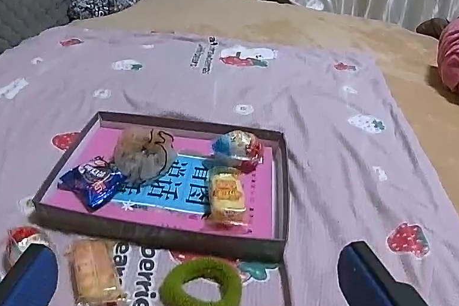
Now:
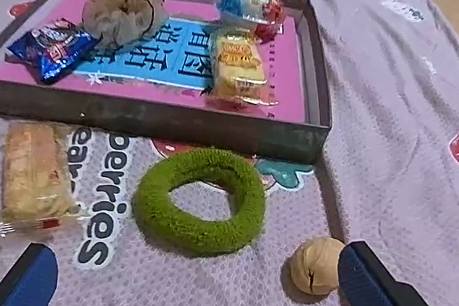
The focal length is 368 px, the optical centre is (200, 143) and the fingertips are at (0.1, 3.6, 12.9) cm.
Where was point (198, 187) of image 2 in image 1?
[200, 281]
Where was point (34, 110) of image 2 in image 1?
[85, 228]
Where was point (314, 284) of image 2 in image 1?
out of view
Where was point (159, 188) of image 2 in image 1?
[176, 282]
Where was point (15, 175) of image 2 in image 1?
[85, 275]
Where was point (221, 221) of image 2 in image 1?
[214, 301]
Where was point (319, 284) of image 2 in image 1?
out of view
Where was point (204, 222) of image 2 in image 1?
[204, 302]
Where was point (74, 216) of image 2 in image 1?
[124, 300]
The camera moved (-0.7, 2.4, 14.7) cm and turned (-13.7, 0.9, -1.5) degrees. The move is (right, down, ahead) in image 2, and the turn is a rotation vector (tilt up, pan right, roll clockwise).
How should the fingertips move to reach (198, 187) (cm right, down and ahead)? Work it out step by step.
In image 1: (200, 281)
Lens distortion: small
Without the rotation = (200, 281) rotated by (13.7, -0.9, 1.5) degrees = (192, 187)
Shift in x = 192 - 198 = -6 px, too small to triangulate
Depth ≈ 24.2 cm
Right of the camera = (x - centre x) × depth / focal length = (198 - 200) × 24.2 / 368 = -0.1 cm
Down from the camera = (y - centre y) × depth / focal length = (187 - 143) × 24.2 / 368 = 2.9 cm
Offset = (right, down, depth) - fingertips = (-0.1, 2.9, 24.2) - (0.1, 3.6, 12.9) = (-0.2, -0.7, 11.3) cm
Between the fingers? no
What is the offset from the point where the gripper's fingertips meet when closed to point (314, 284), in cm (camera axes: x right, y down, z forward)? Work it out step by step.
In image 1: out of view, so can't triangulate
Depth ≈ 17.4 cm
Right of the camera ≈ 5.9 cm
Down from the camera ≈ 7.3 cm
Offset = (right, down, depth) - fingertips = (5.9, 7.3, 17.4) - (0.1, 3.6, 12.9) = (5.8, 3.7, 4.5) cm
Between the fingers? no
